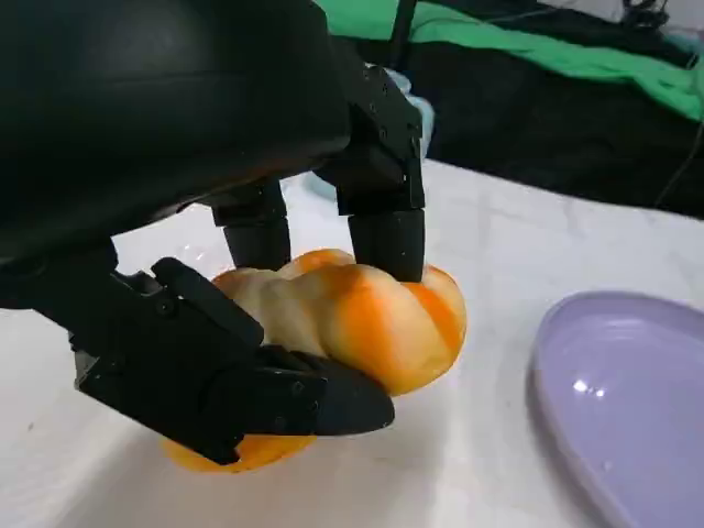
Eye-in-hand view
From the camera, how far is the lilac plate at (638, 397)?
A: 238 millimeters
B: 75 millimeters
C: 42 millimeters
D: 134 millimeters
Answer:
A
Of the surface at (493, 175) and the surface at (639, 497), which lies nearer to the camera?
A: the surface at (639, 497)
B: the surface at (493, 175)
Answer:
A
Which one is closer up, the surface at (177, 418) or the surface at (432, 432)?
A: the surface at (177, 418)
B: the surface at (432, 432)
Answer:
A
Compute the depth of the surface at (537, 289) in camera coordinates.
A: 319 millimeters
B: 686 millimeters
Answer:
A
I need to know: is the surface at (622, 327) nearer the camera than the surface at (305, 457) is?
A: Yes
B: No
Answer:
B
